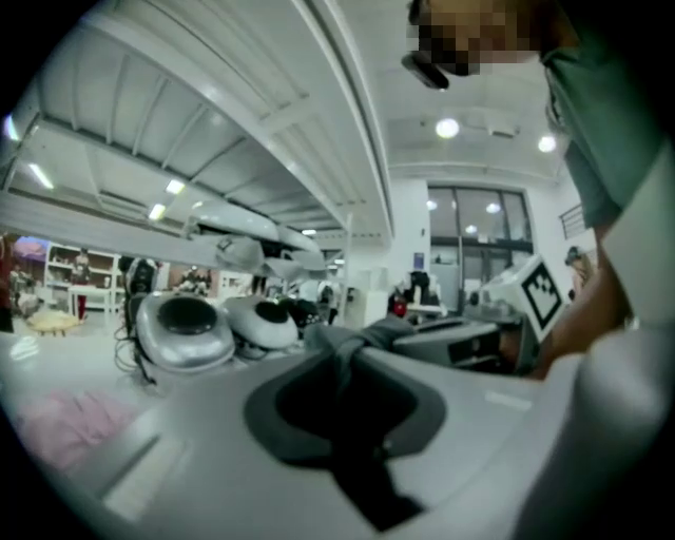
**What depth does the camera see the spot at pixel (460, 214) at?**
3.896 meters

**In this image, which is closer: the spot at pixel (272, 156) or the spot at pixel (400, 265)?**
the spot at pixel (272, 156)

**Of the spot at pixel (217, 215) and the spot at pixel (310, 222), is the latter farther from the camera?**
yes

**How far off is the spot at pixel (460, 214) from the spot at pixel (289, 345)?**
5.405 meters

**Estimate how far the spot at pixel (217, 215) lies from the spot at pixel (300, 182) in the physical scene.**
0.389 meters

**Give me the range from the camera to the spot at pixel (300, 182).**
0.660 meters

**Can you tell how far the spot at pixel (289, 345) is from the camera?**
0.666 meters

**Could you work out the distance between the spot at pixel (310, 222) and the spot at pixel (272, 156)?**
0.730 meters

